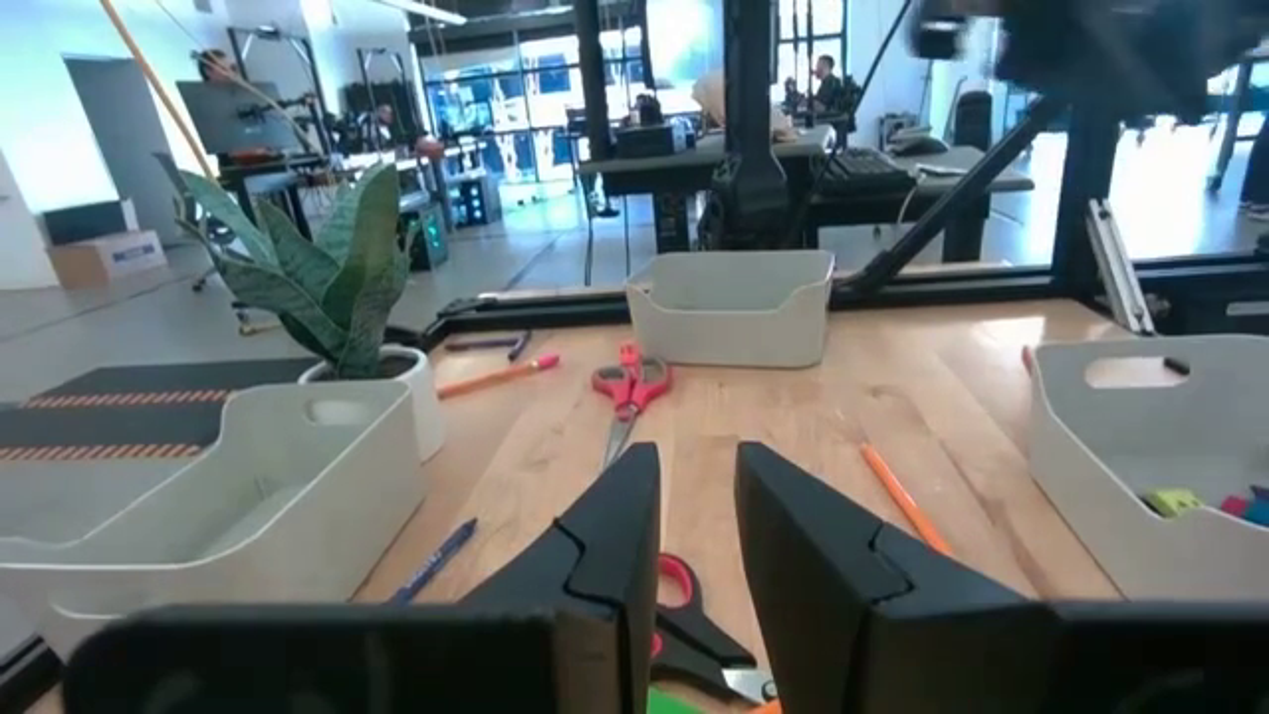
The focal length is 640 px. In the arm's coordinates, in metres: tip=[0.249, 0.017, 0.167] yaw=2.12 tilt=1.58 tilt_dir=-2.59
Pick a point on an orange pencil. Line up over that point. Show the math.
Orange pencil: at (919, 518)
Where the gripper would land: below the image
Offset right in the image ≈ 0.134 m
Offset up in the image ≈ 0.221 m
Image right, in the arm's axes = (cos(yaw), sin(yaw)) = (cos(2.12), sin(2.12)) = (-0.522, 0.853)
Image up, in the arm's axes = (-sin(yaw), cos(yaw)) = (-0.853, -0.522)
Move = offset right × image right + offset up × image up = 0.134 × (-0.522, 0.853) + 0.221 × (-0.853, -0.522) = (-0.258, -0.001) m
Goal = tip + move = (0.249, 0.017) + (-0.258, -0.001) = (-0.009, 0.016) m
Length of the move = √((-0.258)² + (-0.001)²) = 0.258 m
Lined up to begin with (within 0.02 m)? 0.258 ≥ 0.02, so no
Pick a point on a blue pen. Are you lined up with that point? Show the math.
Blue pen: at (429, 572)
Where the gripper would land: below the image
Offset right in the image ≈ -0.149 m
Offset up in the image ≈ 0.208 m
Image right, in the arm's axes = (cos(yaw), sin(yaw)) = (cos(2.12), sin(2.12)) = (-0.522, 0.853)
Image up, in the arm's axes = (-sin(yaw), cos(yaw)) = (-0.853, -0.522)
Move = offset right × image right + offset up × image up = -0.149 × (-0.522, 0.853) + 0.208 × (-0.853, -0.522) = (-0.100, -0.236) m
Goal = tip + move = (0.249, 0.017) + (-0.100, -0.236) = (0.149, -0.219) m
Length of the move = √((-0.100)² + (-0.236)²) = 0.256 m
Lined up (within 0.02 m)? 0.256 ≥ 0.02, so no
